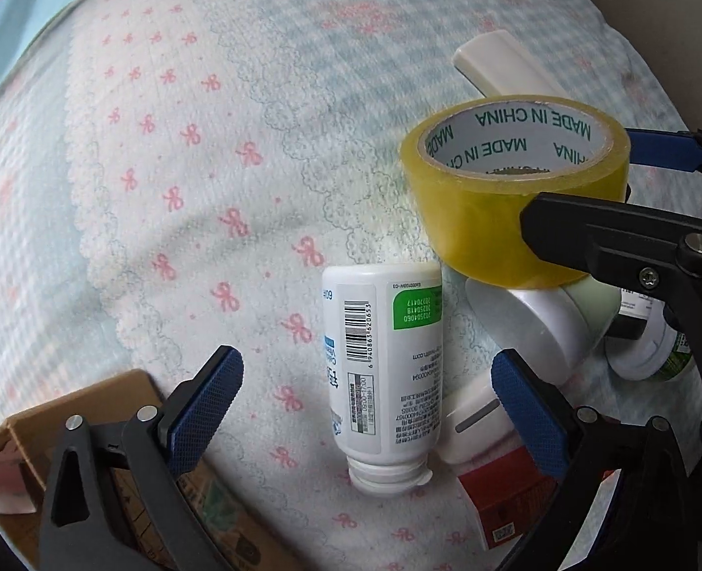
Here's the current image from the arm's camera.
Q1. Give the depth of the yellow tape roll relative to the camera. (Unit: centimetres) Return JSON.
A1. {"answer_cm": 7.4}

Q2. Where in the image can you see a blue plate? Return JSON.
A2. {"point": null}

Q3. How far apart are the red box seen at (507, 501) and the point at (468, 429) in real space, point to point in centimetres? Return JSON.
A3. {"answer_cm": 5.1}

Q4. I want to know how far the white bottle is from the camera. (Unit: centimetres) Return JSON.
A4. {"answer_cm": 11.0}

